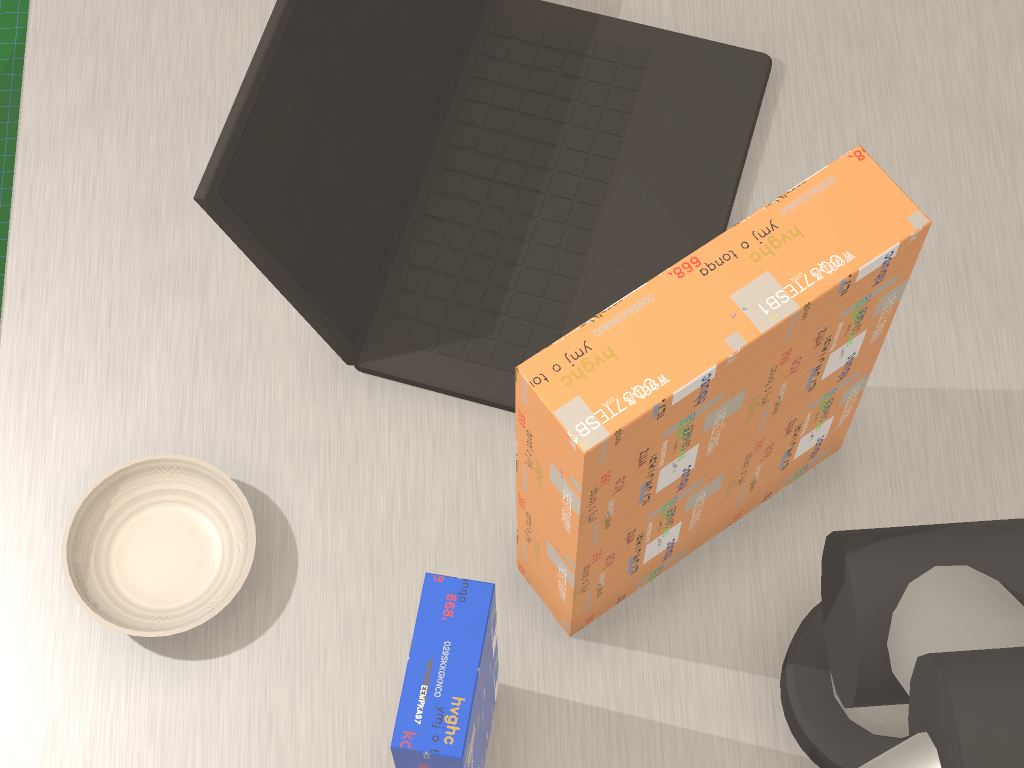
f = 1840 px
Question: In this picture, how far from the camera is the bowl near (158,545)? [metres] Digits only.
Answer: 1.13

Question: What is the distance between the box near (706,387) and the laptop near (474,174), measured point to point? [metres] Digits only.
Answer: 0.39

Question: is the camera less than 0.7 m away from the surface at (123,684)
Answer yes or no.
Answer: No.

